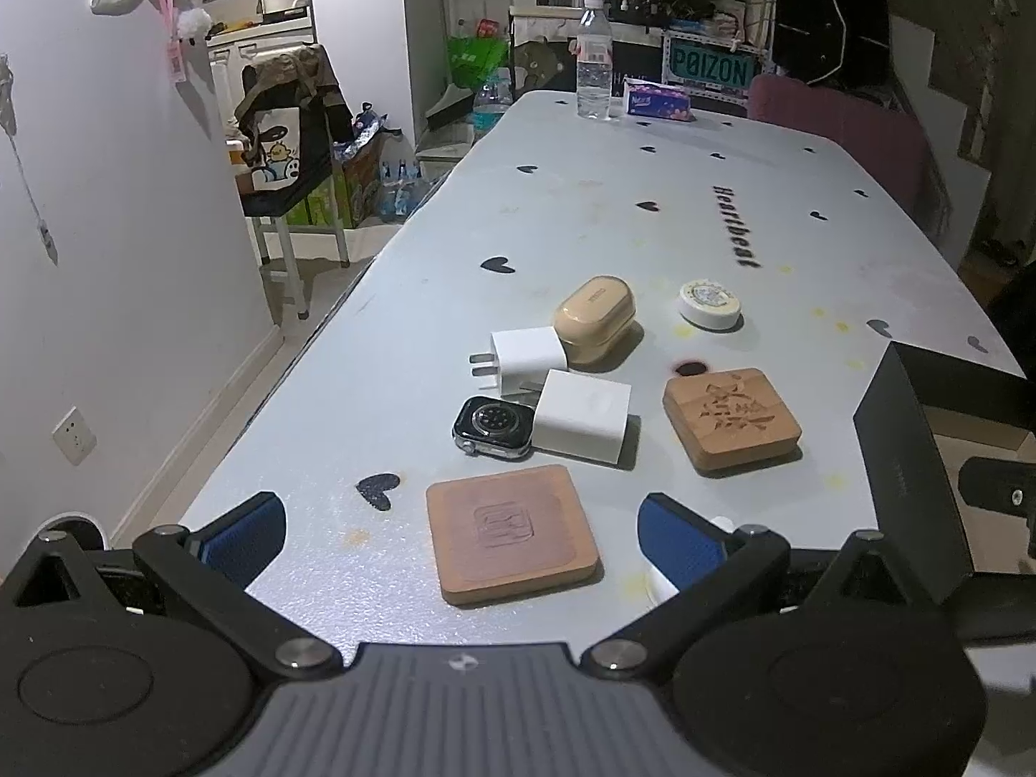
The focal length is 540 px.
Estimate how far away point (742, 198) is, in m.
0.58
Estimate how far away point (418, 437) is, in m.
0.31
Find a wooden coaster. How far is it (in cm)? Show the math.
Location: (512, 533)
Edges: (434, 547), (586, 521)
Span in pixels = sqrt((586 - 434)^2 + (547 - 521)^2) = 154 px
True span ≈ 7.3 cm
Depth = focal length * true span / span in pixels = 540 * 7.3 / 154 = 25.6 cm
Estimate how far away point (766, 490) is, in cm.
26.4
